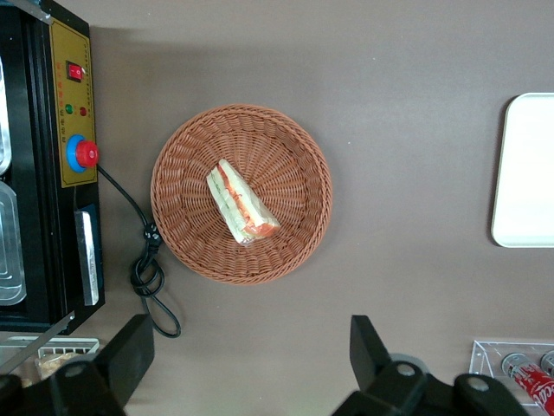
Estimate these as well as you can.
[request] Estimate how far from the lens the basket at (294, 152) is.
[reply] Roughly 0.558 m.
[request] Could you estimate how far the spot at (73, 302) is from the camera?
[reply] Roughly 0.516 m.
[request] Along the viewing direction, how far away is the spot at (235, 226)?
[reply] Roughly 0.487 m.
